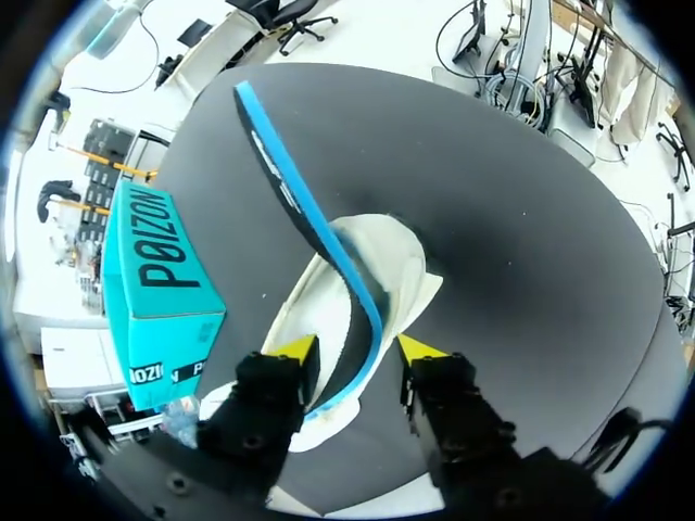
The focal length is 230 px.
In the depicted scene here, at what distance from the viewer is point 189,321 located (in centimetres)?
23.9

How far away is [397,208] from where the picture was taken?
0.22 m

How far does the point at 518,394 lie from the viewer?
0.512 ft

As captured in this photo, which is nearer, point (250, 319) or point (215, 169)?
point (250, 319)

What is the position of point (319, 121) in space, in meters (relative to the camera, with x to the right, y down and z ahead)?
(-0.045, -0.186, 0.275)

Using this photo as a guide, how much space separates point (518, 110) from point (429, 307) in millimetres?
1020

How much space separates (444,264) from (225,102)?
0.58 m

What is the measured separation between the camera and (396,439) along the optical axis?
0.642 ft

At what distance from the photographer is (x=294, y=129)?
29.0 centimetres

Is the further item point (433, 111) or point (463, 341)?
point (433, 111)

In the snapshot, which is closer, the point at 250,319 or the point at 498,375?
the point at 498,375

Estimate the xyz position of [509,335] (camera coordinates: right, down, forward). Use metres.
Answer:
(0.151, 0.077, 0.171)

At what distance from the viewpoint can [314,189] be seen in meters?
0.26

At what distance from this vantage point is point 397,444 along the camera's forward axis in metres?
0.19

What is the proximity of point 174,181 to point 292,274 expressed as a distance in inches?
18.70

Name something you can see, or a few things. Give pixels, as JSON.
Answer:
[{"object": "shoe", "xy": [386, 277]}, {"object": "insole", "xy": [277, 163]}]

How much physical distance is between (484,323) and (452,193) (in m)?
0.13

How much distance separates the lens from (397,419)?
0.20 meters
